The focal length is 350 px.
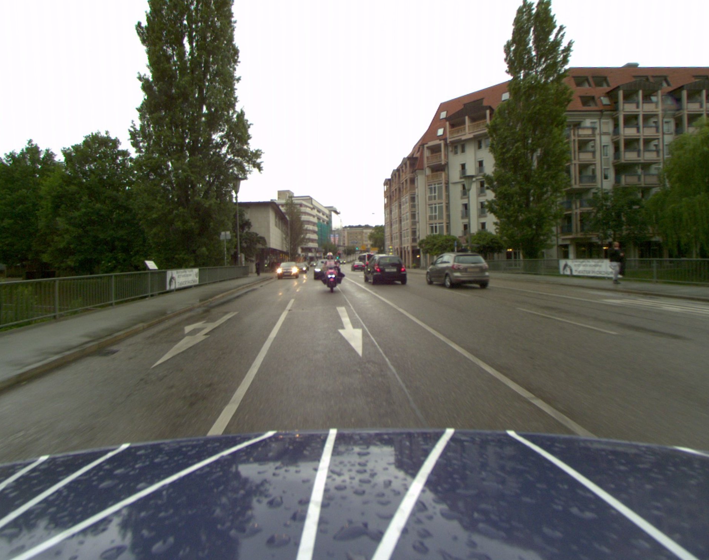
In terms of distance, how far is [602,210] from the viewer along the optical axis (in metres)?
34.7

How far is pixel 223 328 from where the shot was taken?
8.14 meters

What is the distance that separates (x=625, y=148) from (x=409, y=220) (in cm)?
2786

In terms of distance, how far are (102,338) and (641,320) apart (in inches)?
462

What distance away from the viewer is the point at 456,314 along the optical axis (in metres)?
9.00

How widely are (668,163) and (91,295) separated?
49071 mm

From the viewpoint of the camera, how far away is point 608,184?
136 ft

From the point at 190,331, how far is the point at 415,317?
533cm

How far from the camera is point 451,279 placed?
1507 cm

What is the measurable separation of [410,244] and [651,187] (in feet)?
104

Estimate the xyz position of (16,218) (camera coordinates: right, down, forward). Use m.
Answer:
(-28.06, -5.07, 26.68)

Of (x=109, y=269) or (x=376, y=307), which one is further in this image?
(x=109, y=269)

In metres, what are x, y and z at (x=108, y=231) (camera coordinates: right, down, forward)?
(-20.06, -3.95, 26.66)

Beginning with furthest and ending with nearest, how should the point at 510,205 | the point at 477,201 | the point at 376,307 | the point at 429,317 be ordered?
the point at 477,201
the point at 510,205
the point at 376,307
the point at 429,317

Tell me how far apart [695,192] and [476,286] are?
33.7 meters

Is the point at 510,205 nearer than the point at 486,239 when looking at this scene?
Yes

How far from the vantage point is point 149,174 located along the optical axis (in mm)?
26398

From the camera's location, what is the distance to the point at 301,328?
7.90m

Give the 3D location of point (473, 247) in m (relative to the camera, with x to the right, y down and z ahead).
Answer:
(13.64, -3.80, 40.66)

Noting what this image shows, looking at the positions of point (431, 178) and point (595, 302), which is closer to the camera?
point (595, 302)

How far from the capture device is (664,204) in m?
36.0

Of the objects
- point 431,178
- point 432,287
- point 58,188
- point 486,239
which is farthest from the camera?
point 431,178

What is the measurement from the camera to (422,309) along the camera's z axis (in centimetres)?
983
